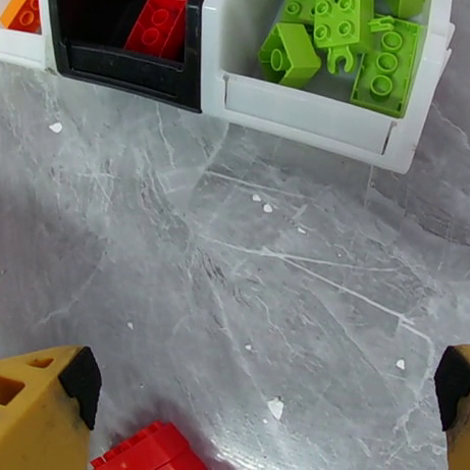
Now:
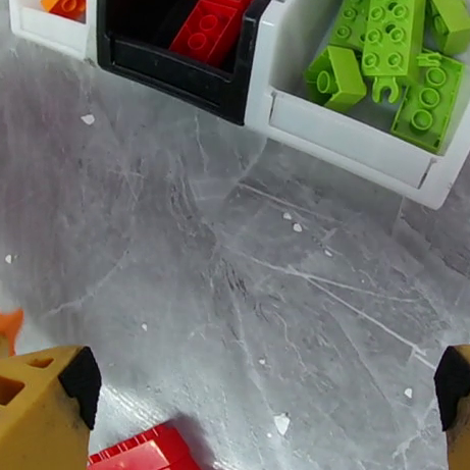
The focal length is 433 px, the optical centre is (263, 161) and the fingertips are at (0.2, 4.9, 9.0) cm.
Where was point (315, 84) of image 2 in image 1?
[269, 63]
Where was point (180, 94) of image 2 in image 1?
[138, 90]
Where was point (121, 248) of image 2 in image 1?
[100, 249]
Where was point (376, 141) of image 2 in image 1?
[333, 111]
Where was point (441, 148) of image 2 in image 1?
[402, 110]
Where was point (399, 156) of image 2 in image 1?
[358, 124]
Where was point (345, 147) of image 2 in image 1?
[303, 121]
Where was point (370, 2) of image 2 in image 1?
out of view
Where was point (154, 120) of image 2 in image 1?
[118, 120]
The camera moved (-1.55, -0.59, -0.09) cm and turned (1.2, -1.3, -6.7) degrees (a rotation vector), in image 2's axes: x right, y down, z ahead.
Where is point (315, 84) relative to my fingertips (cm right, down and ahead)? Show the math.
In image 1: (269, 63)
Lens distortion: small
Without the rotation = (269, 63) rotated by (-1.2, 1.3, 6.7) degrees = (290, 74)
Shift in x = 290 − 315 = -25 px
Pixels from centre = 290 − 263 = 27 px
Depth = (focal length × move right − pixels from centre × move ahead) ÷ shift = (433 × (-1.55) − 27 × (-0.09)) ÷ (-25) = (-671.15 − (-2.43)) ÷ (-25) = -668.72 ÷ (-25) = 26.7 cm
Right of the camera ≈ 3.3 cm
Down from the camera ≈ -4.9 cm
From the fingertips = (right, down, depth) − fingertips = (3.3, -4.9, 26.7) − (0.2, 4.9, 9.0) = (3.1, -9.8, 17.7) cm
Would the fingertips close on that exact spot? no
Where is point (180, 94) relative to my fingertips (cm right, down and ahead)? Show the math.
In image 1: (138, 90)
Lens distortion: small, but the parallax is too slight for a reliable depth
Depth ≈ 25.7 cm
Right of the camera = (x − centre x) × depth ÷ focal length = (180 − 263) × 25.7 ÷ 433 = -4.9 cm
Down from the camera = (y − centre y) × depth ÷ focal length = (94 − 161) × 25.7 ÷ 433 = -4.0 cm
From the fingertips = (right, down, depth) − fingertips = (-4.9, -4.0, 25.7) − (0.2, 4.9, 9.0) = (-5.1, -8.9, 16.7) cm
Would the fingertips close on that exact spot? no
